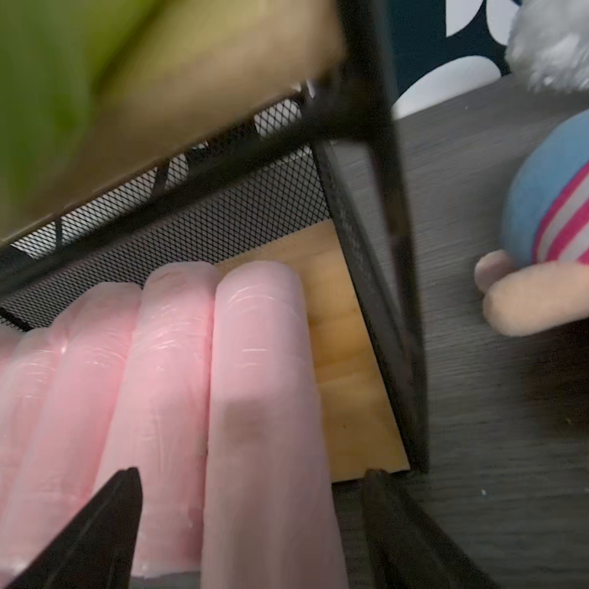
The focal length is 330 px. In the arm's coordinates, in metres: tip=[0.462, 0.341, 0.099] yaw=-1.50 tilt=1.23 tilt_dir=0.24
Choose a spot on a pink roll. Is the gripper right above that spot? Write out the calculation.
Pink roll: pixel (272, 545)
Going straight down, the gripper lands at: (277, 497)
Gap right in the picture: about -0.003 m
Gap up in the picture: about -0.012 m
Picture right, in the arm's axes = (cos(yaw), sin(yaw)) = (cos(-1.50), sin(-1.50)) = (0.071, -0.997)
Picture up, in the arm's axes = (-sin(yaw), cos(yaw)) = (0.997, 0.071)
Move = gap right * picture right + gap up * picture up = -0.003 * (0.071, -0.997) + (-0.012) * (0.997, 0.071) = (-0.012, 0.002) m
New position = tip + move = (0.462, 0.341) + (-0.012, 0.002) = (0.450, 0.343) m
Length of the move = sqrt((-0.012)^2 + 0.002^2) = 0.012 m
Lined up (within 0.02 m)? 0.012 < 0.02, so yes
